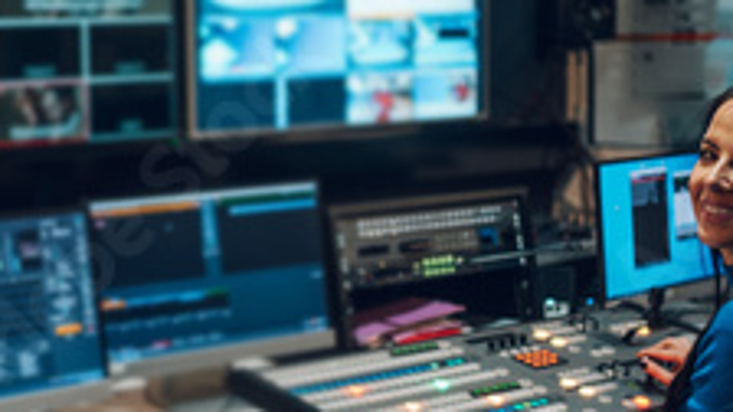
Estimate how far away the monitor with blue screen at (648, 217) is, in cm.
287.9
